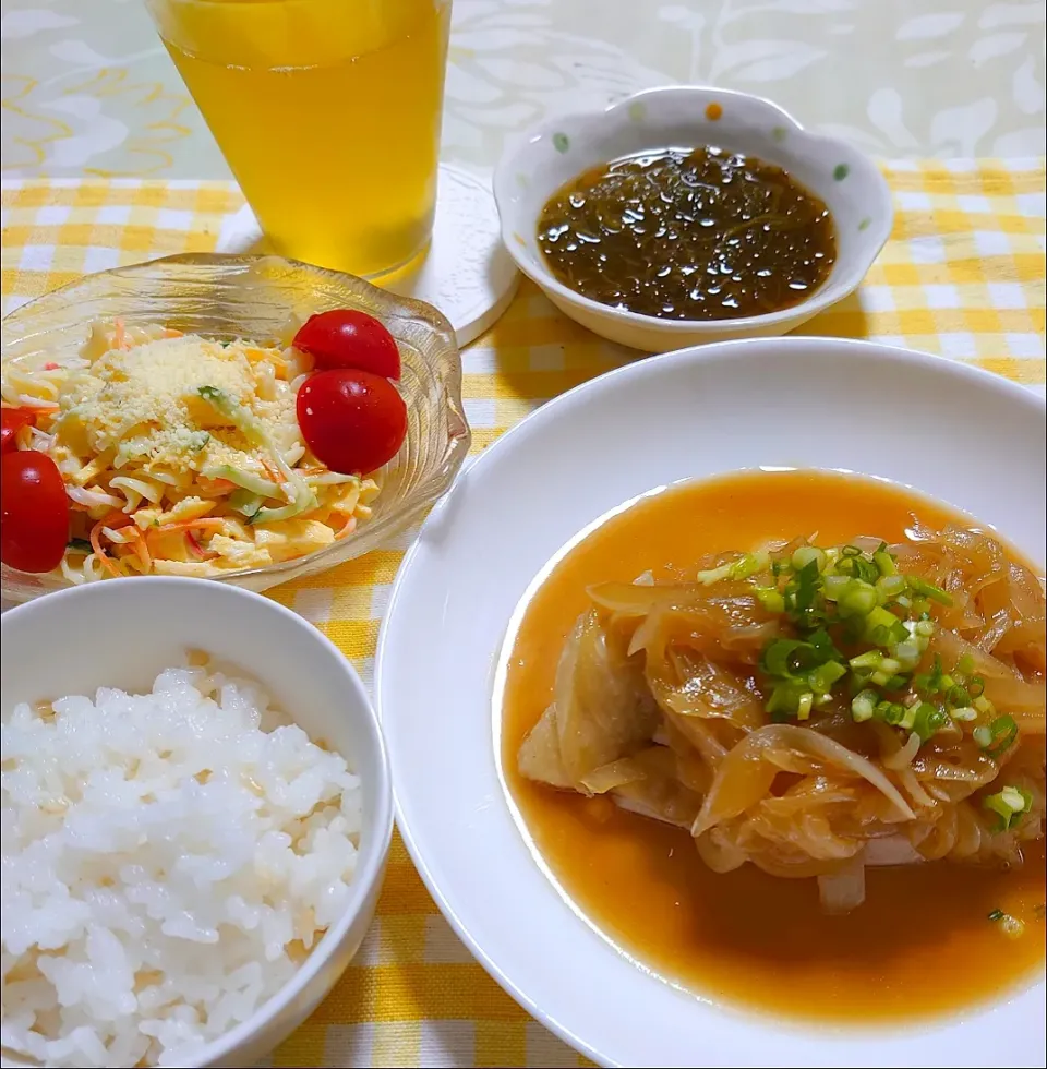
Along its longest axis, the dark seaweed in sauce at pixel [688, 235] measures 9.0cm.
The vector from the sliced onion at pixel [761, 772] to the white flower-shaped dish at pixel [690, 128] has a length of 22.7cm.
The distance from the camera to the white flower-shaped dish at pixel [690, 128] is 46.0cm.
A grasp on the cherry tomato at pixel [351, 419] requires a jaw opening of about 2.7cm.
